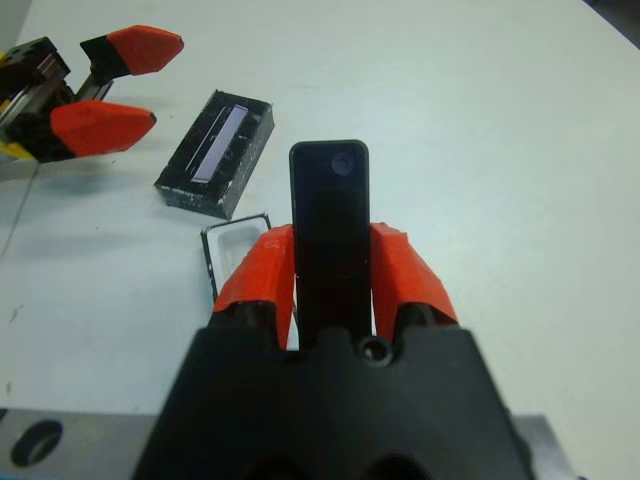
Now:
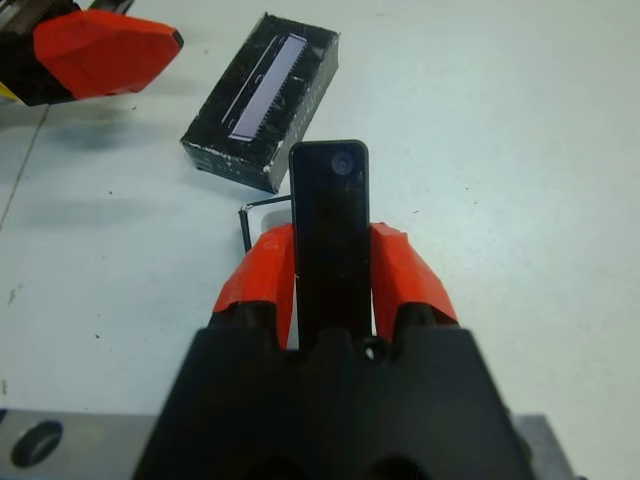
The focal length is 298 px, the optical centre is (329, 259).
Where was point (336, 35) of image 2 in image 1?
[269, 105]
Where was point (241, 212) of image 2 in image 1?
[202, 234]
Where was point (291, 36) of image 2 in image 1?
[236, 107]
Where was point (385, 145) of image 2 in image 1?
hidden
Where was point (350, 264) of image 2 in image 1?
moved
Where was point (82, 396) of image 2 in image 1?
[77, 385]
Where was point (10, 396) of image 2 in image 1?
[14, 392]
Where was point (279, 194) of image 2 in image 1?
[233, 218]
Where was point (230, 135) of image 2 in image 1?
[192, 179]
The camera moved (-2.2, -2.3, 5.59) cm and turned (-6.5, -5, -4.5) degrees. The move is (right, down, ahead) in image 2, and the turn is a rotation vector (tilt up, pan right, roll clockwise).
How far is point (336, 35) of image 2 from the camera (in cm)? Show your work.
Same point in image 1: (269, 105)
Lens distortion: small
With the camera's turn undone = (269, 105) rotated by (6.5, 5, 4.5) degrees = (307, 58)
Shift in x = 307 − 336 = -29 px
Pixels from centre = 307 − 329 = -22 px
Depth = (focal length × move right − pixels from centre × move ahead) / shift = (298 × (-2.2) − (-22) × 5.59) / (-29) = (-655.6 − (-122.98)) / (-29) = -532.62 / (-29) = 18.4 cm
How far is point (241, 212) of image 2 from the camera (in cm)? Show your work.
Same point in image 1: (202, 234)
Lens distortion: small
With the camera's turn undone = (202, 234) rotated by (6.5, 5, 4.5) degrees = (233, 192)
Shift in y = 192 − 212 = -20 px
Pixels from centre = 192 − 259 = -67 px
Depth = (focal length × move down − pixels from centre × move ahead) / shift = (298 × (-2.3) − (-67) × 5.59) / (-20) = (-685.4 − (-374.53)) / (-20) = -310.87 / (-20) = 15.5 cm
